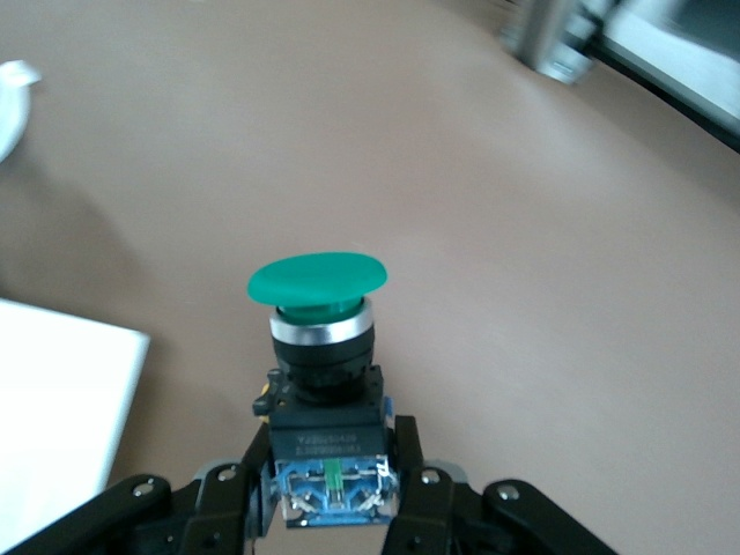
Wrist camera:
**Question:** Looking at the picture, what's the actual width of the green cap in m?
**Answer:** 0.036 m

